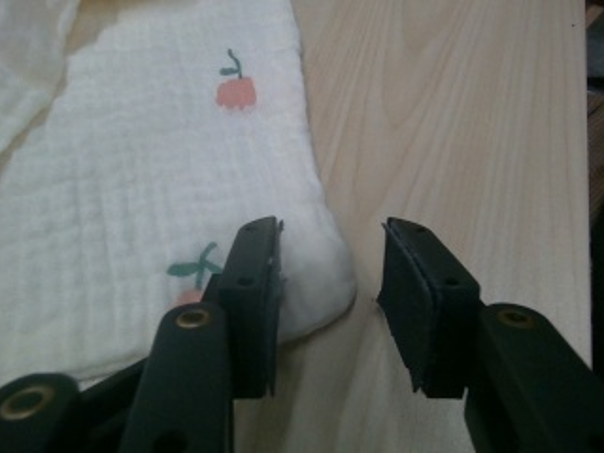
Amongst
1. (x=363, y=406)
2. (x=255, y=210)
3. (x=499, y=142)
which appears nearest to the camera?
(x=363, y=406)

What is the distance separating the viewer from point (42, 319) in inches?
4.02

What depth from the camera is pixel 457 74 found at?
0.164m

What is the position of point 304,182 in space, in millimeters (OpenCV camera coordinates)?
(1, -14, 132)

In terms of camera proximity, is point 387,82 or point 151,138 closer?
point 151,138

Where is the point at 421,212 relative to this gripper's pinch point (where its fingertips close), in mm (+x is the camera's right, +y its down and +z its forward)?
(31, -12, 19)

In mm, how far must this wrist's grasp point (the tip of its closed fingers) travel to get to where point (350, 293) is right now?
14

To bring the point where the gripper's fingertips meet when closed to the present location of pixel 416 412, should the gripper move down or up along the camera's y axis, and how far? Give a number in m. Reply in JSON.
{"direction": "down", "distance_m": 0.041}

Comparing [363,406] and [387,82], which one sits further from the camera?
[387,82]

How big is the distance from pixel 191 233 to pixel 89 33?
0.299ft

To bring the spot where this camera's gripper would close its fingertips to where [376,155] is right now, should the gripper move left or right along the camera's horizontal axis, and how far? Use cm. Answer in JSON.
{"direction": "right", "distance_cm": 1.8}

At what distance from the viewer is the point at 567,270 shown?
0.130 metres

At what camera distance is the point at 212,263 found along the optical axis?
4.52 inches

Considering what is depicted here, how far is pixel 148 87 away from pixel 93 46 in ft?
0.093

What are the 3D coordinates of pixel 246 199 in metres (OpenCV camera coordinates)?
(-0.017, -0.008, 0.126)

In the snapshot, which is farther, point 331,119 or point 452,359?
point 331,119

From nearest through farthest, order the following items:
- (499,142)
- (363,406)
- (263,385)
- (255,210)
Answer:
(263,385), (363,406), (255,210), (499,142)

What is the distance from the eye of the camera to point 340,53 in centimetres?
16.0

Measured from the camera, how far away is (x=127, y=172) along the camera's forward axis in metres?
0.124

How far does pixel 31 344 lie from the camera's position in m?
0.099

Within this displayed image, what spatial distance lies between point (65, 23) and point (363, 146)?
117 mm

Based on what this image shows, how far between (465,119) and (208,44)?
10.0 cm

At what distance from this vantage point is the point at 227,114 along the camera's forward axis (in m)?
0.140

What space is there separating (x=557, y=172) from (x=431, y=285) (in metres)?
0.106

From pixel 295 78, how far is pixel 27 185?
0.095 metres

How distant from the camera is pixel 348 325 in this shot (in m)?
0.113

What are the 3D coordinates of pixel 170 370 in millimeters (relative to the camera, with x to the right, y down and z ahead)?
(-19, 20, 57)
